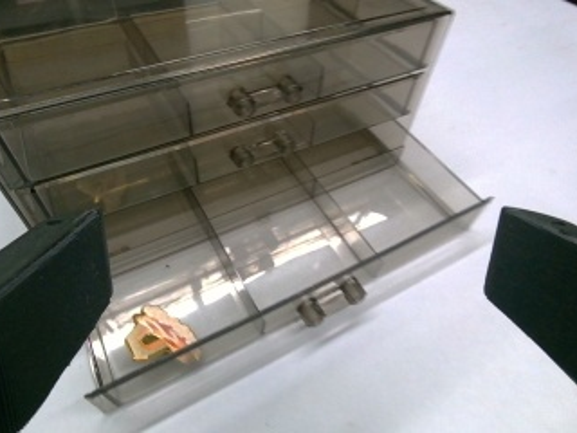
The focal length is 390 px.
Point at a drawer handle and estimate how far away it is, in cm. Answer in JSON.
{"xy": [244, 101], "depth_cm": 17.6}
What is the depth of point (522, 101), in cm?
34.1
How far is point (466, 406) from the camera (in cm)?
18.0
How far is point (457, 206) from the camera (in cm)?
24.7
